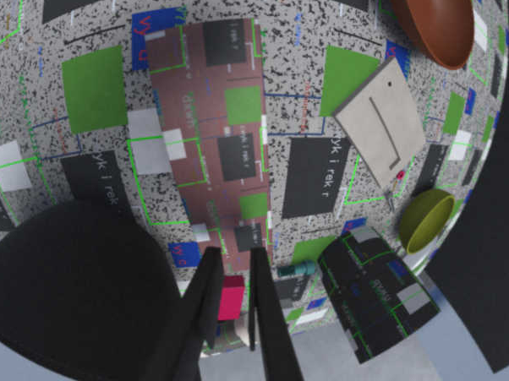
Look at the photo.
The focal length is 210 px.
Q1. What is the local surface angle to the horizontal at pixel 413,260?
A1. 1 degree.

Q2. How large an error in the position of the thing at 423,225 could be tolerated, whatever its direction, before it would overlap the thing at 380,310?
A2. 26 mm.

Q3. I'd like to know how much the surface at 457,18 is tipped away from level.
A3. 59 degrees.

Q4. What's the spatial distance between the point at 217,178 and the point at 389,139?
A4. 168 mm.

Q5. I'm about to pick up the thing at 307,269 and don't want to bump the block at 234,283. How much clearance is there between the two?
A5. 40 mm.

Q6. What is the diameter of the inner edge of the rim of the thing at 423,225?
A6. 103 mm.

